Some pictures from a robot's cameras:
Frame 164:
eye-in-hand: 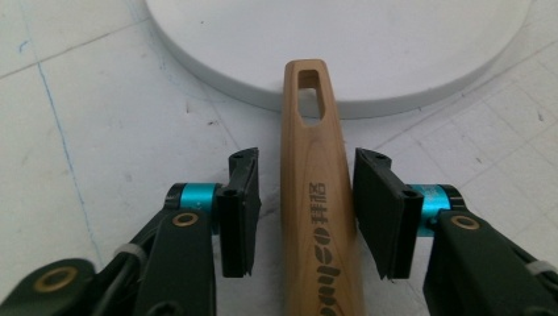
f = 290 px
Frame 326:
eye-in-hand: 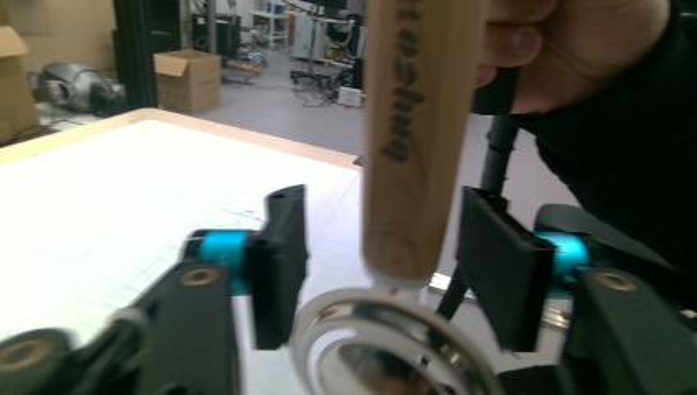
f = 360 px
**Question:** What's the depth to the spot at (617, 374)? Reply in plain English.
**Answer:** The spot at (617, 374) is at a depth of 0.054 meters.

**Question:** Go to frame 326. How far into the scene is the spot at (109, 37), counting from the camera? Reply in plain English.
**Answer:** The depth of the spot at (109, 37) is 2.738 meters.

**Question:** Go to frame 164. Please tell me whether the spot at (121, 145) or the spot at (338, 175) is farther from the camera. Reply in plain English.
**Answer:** Out of the spot at (121, 145) and the spot at (338, 175), the one further from the camera is the spot at (121, 145).

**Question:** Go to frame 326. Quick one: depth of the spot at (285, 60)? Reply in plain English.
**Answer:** The spot at (285, 60) is at a depth of 4.727 meters.

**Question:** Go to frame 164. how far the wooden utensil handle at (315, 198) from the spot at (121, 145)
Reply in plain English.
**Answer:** Between the wooden utensil handle at (315, 198) and the spot at (121, 145), the distance is 0.087 meters.

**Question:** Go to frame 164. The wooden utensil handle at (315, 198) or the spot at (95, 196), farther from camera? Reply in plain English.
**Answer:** For the wooden utensil handle at (315, 198) versus the spot at (95, 196), the deeper object is the spot at (95, 196).

